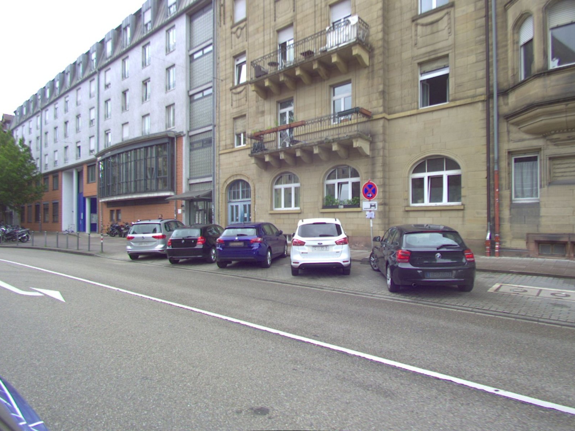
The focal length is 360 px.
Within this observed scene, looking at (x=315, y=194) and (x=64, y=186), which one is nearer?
(x=315, y=194)

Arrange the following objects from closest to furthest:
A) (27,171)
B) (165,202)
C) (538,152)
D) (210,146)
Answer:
(538,152) → (210,146) → (165,202) → (27,171)

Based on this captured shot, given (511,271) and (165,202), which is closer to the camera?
(511,271)

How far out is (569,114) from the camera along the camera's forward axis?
10176 millimetres

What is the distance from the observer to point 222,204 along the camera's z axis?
21848mm

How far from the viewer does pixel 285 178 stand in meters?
18.7

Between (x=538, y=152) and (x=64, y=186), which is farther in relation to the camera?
(x=64, y=186)

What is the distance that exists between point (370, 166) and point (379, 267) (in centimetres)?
557

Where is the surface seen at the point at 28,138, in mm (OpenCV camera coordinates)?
(-36452, -10495, 50890)

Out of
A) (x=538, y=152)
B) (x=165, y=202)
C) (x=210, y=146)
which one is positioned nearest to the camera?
(x=538, y=152)

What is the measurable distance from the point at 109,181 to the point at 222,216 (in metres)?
14.5

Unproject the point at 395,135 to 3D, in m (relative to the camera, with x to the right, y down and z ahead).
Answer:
(4.39, -3.15, 14.52)

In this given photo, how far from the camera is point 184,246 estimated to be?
1264 centimetres

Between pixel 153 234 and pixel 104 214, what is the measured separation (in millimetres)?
21873

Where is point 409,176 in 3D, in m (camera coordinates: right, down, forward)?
(4.89, -1.51, 14.26)

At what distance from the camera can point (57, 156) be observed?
42.7 m

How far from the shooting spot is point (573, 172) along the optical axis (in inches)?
429

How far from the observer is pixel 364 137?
1437 centimetres

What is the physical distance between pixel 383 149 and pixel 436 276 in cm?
829

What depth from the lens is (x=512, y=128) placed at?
1180cm

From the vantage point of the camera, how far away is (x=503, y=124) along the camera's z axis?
1197cm

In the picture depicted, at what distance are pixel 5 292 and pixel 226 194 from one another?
14.6 m

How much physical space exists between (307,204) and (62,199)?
3637cm
